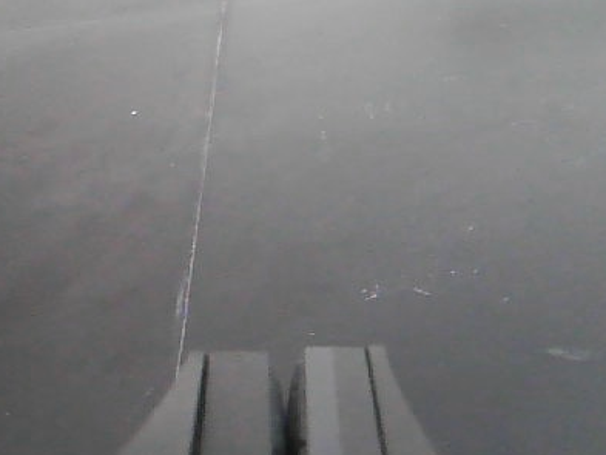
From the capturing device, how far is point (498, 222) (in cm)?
35.7

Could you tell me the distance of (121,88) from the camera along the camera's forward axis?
1.703ft

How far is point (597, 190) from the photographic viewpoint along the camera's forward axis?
367 millimetres

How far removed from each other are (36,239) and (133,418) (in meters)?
0.140

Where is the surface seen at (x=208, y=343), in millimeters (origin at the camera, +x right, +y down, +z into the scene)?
(-39, 48, 317)

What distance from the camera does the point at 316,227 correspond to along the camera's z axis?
37.1cm

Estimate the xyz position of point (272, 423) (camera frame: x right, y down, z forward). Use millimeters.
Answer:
(-4, 24, 94)

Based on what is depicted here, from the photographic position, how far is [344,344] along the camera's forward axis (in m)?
0.305

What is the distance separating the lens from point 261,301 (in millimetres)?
334

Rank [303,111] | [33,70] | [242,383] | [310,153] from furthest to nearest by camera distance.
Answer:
[33,70] → [303,111] → [310,153] → [242,383]

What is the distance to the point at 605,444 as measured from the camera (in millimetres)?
260

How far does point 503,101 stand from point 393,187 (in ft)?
0.339

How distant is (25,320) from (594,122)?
0.307m

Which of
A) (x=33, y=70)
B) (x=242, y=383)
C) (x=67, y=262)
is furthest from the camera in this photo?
(x=33, y=70)

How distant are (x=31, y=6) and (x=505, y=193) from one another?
0.482 m

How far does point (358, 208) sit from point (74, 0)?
41.7 cm

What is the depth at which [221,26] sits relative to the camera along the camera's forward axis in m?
0.585

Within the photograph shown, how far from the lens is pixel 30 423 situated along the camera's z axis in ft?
0.968

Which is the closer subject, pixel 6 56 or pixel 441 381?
pixel 441 381

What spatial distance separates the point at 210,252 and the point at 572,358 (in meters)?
0.168

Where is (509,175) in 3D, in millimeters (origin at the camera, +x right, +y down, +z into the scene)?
(104, -26, 386)

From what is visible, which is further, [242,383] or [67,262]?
[67,262]

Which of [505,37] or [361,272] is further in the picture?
[505,37]
